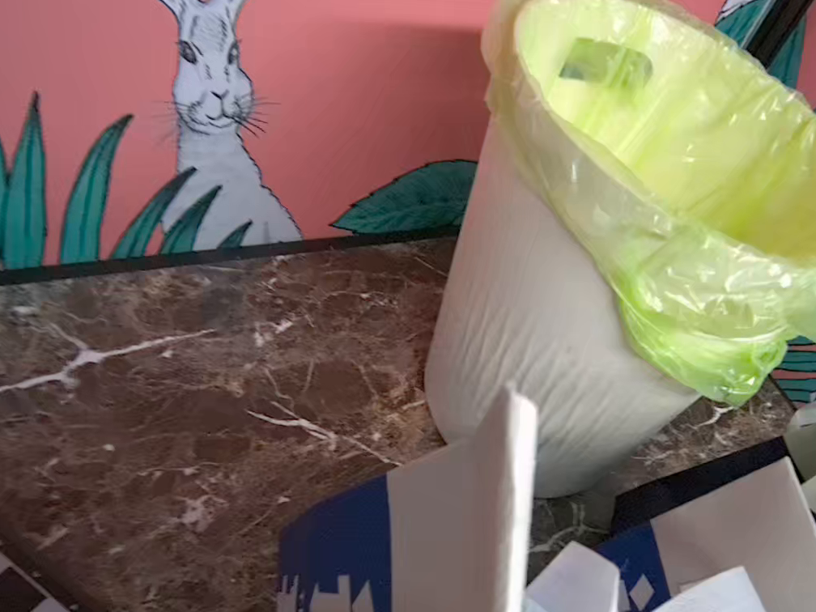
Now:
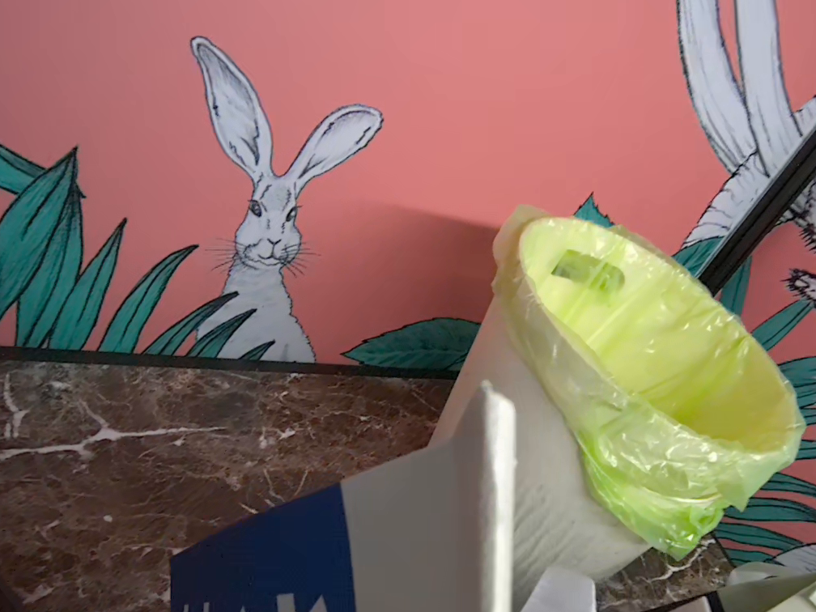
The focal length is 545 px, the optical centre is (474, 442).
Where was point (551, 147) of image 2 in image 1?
out of view
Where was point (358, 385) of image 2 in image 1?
[353, 259]
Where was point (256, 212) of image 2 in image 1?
[189, 57]
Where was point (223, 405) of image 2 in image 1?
[208, 305]
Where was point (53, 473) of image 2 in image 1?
[40, 408]
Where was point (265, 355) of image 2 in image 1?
[245, 240]
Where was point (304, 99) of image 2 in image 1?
out of view
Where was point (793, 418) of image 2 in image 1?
out of view
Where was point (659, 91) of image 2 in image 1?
out of view
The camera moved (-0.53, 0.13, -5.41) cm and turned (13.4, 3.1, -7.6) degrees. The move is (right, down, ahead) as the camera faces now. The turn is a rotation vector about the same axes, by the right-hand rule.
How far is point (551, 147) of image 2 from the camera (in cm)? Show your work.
In image 1: out of view, so can't triangulate
Estimated depth ~ 62.4 cm
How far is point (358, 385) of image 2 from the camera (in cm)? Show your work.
In image 1: (353, 259)
Lens distortion: small, but non-square pixels can throw off triangulation
Estimated depth ~ 68.5 cm
